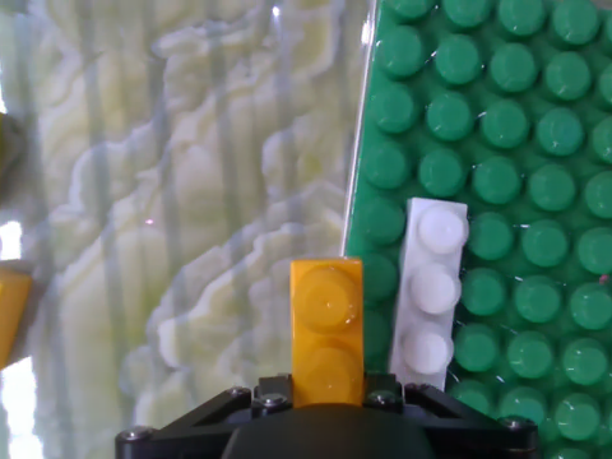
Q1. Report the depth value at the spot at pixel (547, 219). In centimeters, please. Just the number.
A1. 31.8

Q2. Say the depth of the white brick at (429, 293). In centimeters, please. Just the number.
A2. 29.8

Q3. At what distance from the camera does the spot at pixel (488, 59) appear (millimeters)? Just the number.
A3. 316

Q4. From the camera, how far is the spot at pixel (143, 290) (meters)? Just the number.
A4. 0.378

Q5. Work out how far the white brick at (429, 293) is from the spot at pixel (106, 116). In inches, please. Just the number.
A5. 9.1

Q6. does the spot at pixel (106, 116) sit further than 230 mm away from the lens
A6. Yes

